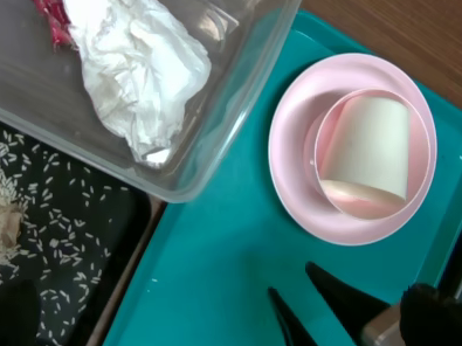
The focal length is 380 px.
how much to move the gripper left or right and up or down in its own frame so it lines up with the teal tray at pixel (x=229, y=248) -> 0.7 cm to the right / 16.0 cm down
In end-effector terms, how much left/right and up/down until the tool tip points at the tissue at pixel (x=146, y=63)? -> 6.0 cm to the left / 1.1 cm up
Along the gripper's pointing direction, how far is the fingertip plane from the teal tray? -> around 22.0 cm
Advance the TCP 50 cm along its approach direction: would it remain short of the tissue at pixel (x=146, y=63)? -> no
